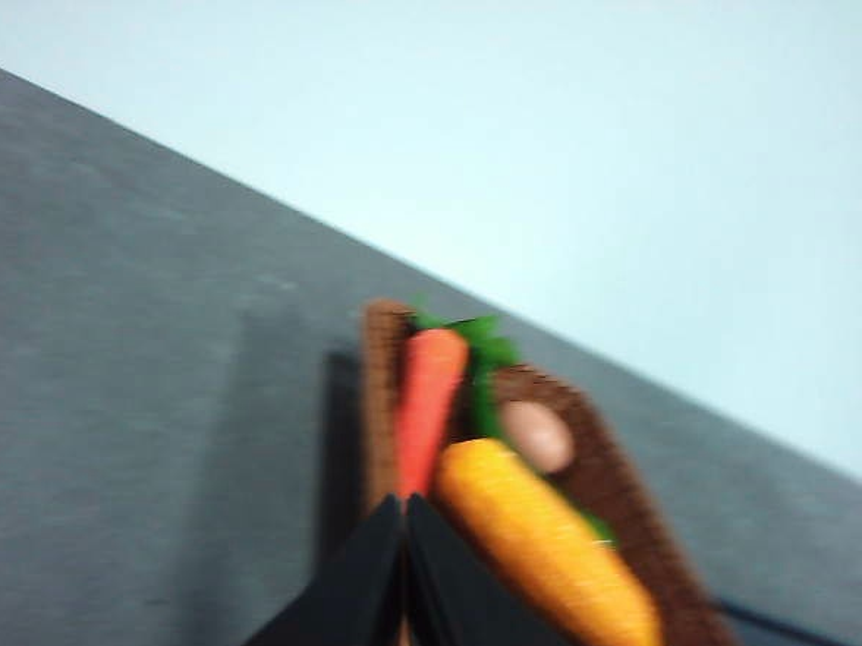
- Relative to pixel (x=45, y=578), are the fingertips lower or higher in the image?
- Higher
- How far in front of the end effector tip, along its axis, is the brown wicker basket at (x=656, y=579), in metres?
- About 0.197 m
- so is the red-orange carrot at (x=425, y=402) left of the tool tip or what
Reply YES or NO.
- NO
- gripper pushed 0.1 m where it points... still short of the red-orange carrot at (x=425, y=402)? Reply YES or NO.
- YES
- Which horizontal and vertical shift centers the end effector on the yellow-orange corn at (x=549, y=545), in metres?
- 0.072 m to the right / 0.137 m down
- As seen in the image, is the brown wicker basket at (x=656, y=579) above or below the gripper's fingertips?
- Below
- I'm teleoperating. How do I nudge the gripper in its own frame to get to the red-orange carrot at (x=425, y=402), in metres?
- 0.012 m to the right / 0.093 m down / 0.250 m forward
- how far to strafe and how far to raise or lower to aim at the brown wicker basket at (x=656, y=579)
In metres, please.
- 0.138 m to the right / 0.175 m down
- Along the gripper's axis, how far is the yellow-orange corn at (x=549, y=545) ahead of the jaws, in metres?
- About 0.174 m
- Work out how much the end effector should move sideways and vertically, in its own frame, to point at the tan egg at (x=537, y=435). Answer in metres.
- 0.089 m to the right / 0.140 m down
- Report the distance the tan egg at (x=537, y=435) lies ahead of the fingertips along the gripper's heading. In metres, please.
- About 0.298 m
